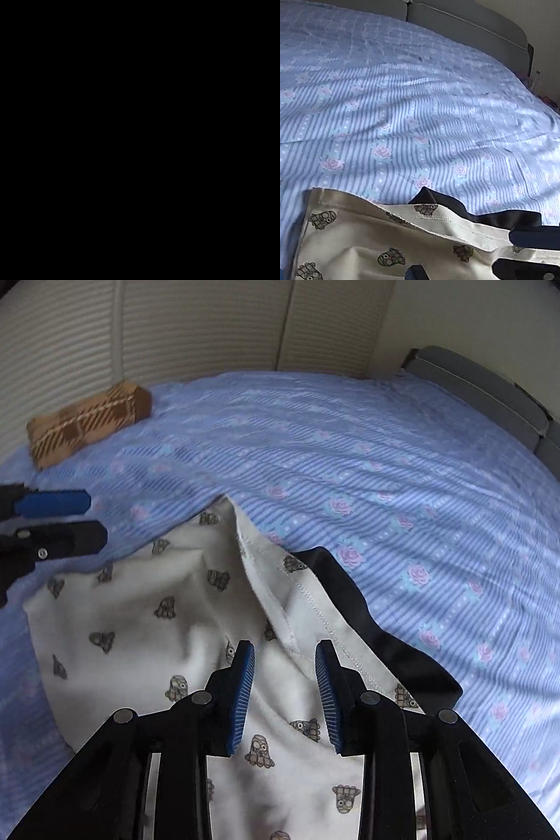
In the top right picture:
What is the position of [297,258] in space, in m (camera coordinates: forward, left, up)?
(0.176, 0.088, -0.086)

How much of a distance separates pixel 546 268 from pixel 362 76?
490 millimetres

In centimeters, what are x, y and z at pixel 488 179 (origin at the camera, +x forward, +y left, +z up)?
(38.0, -9.7, -5.0)

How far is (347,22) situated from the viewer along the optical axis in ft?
3.848

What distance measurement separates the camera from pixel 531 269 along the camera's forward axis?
164mm

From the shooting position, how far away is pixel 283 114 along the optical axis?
0.342m

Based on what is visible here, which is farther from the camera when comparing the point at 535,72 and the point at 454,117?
the point at 535,72

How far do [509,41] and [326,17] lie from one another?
1230mm

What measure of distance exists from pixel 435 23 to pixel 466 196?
1.535 m

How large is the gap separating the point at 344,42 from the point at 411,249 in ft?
2.770

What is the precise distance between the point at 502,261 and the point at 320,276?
0.435 feet

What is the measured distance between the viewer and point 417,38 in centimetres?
125.4

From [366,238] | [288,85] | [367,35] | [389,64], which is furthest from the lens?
[367,35]

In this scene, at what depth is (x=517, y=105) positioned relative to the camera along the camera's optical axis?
0.944 m

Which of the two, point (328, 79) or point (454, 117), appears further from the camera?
point (454, 117)

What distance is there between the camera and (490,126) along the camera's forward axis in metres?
0.582

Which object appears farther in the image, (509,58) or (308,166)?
(509,58)

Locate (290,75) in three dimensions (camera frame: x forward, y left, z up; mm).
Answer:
(464, 227, 127)

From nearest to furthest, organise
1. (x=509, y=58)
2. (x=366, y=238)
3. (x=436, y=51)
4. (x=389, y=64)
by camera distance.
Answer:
(x=366, y=238)
(x=389, y=64)
(x=436, y=51)
(x=509, y=58)

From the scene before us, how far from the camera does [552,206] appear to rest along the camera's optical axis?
38.9cm

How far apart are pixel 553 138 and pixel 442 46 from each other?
28.31 inches

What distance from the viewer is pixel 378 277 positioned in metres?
0.186

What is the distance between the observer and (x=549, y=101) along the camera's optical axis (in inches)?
90.73
